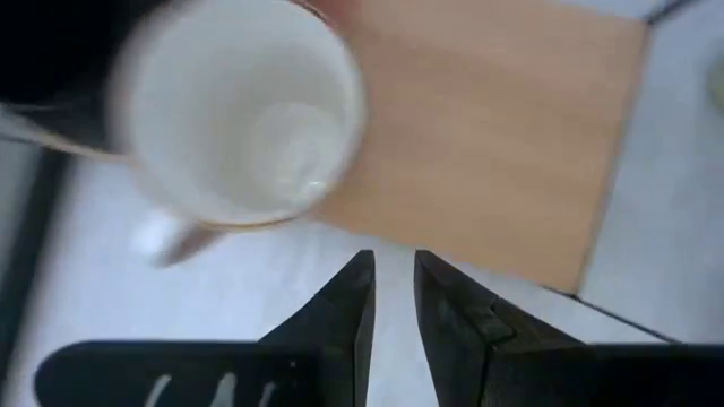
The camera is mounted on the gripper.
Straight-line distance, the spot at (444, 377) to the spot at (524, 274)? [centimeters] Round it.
20 cm

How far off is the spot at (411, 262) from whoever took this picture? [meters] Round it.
0.30 m

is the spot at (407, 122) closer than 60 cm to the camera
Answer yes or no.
yes

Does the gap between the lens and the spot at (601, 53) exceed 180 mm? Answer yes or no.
yes

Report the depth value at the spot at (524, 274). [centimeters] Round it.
26 cm

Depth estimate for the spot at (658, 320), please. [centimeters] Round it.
30 cm

